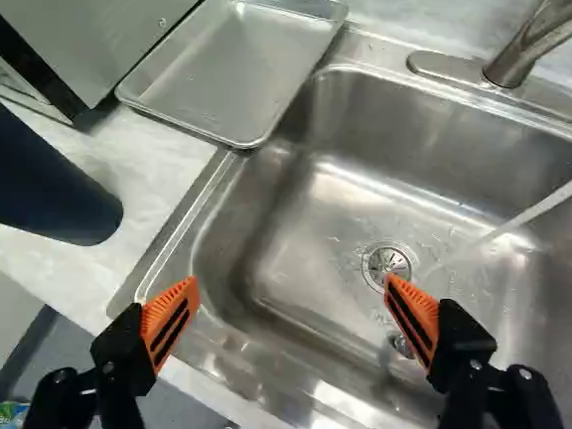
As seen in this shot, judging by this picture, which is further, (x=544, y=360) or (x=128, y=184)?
(x=544, y=360)

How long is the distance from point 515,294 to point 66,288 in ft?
2.152

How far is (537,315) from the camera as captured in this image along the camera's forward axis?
363 millimetres

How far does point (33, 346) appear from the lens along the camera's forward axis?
893mm

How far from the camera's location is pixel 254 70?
354 mm

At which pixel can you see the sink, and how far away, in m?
(331, 216), 0.468 m

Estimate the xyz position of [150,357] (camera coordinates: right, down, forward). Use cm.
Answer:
(-6.9, 7.3, 11.6)

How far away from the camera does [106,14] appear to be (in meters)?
0.283

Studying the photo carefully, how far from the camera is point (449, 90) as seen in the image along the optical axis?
0.329m

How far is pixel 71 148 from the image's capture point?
31.4 centimetres

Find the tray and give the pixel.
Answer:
[232, 63]

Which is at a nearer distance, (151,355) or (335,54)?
(151,355)

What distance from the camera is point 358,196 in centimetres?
47.4

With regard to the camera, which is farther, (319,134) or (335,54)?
(319,134)

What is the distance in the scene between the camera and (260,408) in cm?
19.7

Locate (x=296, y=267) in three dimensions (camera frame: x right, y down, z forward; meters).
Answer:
(0.019, 0.101, 0.441)

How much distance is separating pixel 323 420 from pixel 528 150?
0.433 m

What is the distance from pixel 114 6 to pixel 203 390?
43.6 cm

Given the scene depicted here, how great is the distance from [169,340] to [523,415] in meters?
0.170
